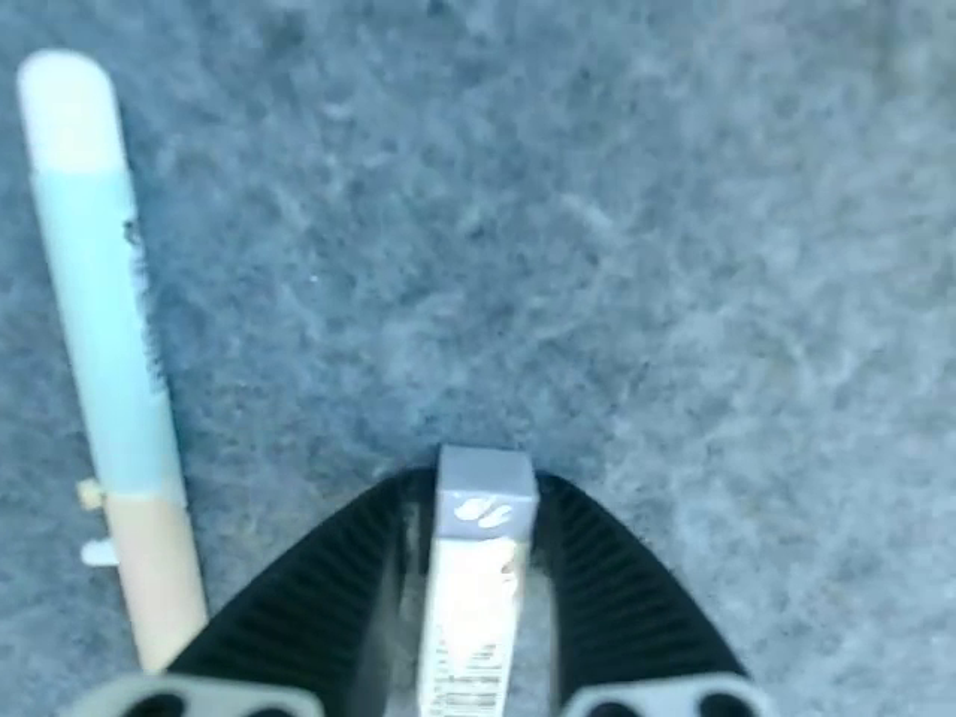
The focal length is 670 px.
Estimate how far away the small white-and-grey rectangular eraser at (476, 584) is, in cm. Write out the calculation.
Actual size ≈ 1.6 cm
Opposite edges: (427, 579), (522, 589)
Size in the image = √((522 - 427)² + (589 - 579)²) = 96 px
Distance = focal length × actual size / size in the image = 670 × 1.6 / 96 = 11.2 cm
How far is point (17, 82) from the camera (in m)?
0.095
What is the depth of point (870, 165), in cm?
9.9
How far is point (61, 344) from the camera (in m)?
0.110
